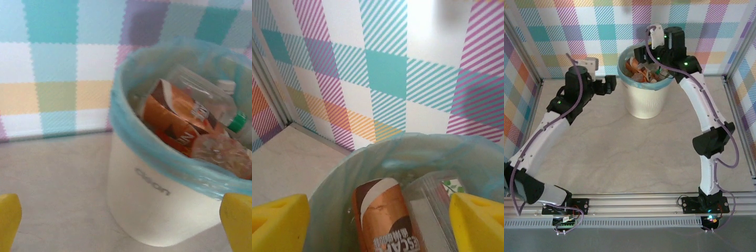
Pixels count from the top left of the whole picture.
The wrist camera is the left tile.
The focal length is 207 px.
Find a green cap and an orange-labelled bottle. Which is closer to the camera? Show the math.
Green cap: at (232, 123), depth ≈ 30.6 cm
Orange-labelled bottle: at (171, 112), depth ≈ 24.9 cm
Depths: 24.9 < 30.6
Closer: orange-labelled bottle
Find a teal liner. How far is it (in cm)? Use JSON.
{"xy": [127, 132], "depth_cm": 21.8}
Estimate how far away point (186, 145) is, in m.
0.262
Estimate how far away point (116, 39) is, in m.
0.419
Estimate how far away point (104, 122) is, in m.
0.589
